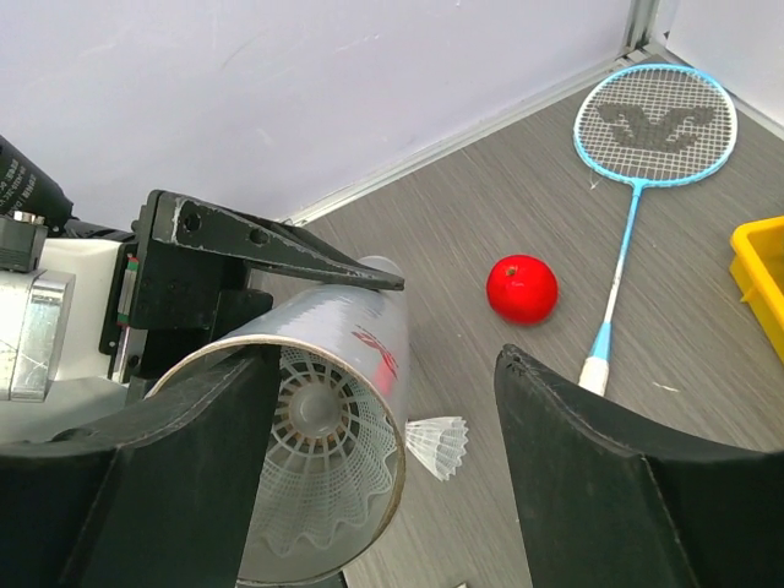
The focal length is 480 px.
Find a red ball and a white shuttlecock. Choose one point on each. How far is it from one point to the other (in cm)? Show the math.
Red ball: at (521, 282), depth ≈ 50.5 cm
White shuttlecock: at (436, 441), depth ≈ 46.4 cm
Gap across the image ≈ 18.0 cm
Depth gap = 50.5 - 46.4 = 4.1 cm
Total distance = √(gap across the image² + depth gap²) = √(18.0² + 4.1²) = 18.5 cm
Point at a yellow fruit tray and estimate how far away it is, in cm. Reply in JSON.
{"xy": [757, 241], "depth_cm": 48.8}
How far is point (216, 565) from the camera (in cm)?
9.9
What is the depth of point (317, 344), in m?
0.12
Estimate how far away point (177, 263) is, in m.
0.21
